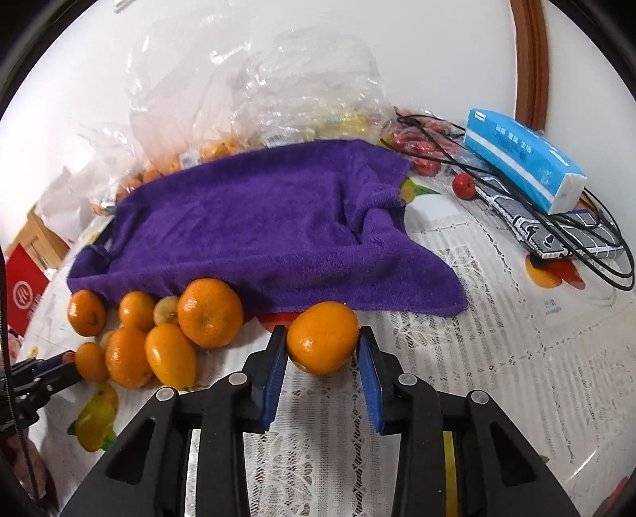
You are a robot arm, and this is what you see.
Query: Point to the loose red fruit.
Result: x=463, y=184
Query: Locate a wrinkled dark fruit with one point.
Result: Not in frame
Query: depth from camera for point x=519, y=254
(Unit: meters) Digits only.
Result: 0.152
